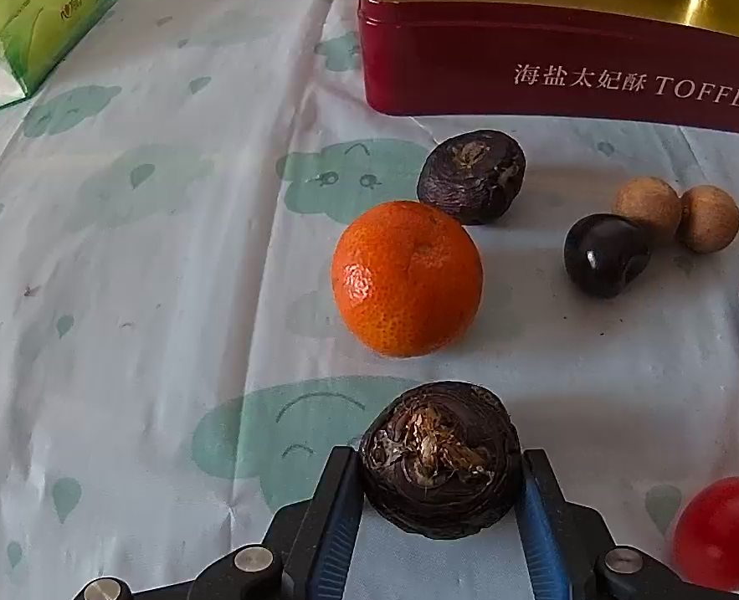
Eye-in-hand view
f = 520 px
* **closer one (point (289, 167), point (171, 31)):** point (289, 167)
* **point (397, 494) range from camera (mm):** 104
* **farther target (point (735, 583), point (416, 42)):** point (416, 42)
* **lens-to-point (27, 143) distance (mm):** 232
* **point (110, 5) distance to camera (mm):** 319
